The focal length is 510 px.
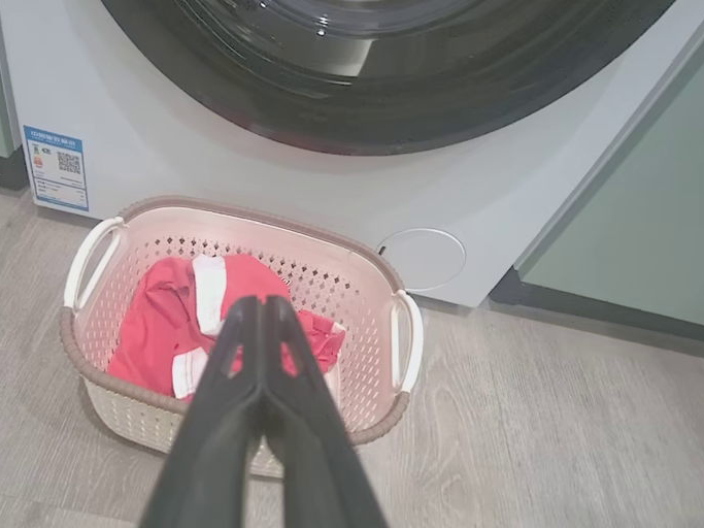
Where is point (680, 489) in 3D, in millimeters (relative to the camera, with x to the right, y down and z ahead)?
(414, 285, 673)

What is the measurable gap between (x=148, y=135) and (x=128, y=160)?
47 mm

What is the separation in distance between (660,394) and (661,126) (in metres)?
0.43

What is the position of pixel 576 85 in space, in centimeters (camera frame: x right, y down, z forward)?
(19.0, -15.3, 46.3)

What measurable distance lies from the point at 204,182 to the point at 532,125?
1.172ft

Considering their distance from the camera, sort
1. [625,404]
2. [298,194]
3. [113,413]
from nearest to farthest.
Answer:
[113,413] → [298,194] → [625,404]

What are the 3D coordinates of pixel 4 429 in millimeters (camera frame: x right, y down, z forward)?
(-345, 166, 451)

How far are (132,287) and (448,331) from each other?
0.44 metres

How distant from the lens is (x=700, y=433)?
756 mm

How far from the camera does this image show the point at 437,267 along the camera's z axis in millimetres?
680

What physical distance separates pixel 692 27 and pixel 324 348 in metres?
0.45

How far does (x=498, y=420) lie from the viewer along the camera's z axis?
658 mm

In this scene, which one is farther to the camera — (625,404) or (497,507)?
(625,404)

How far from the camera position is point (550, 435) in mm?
667

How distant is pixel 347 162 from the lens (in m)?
0.57

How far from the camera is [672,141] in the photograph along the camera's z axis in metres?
0.56

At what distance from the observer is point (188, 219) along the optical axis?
53.7 centimetres

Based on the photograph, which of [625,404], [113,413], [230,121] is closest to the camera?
[113,413]

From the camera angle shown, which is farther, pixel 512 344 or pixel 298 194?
pixel 512 344

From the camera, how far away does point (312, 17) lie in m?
0.48

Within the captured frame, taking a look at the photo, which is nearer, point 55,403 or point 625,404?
point 55,403

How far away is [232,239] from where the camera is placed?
558 millimetres

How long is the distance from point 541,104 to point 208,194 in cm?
36.3
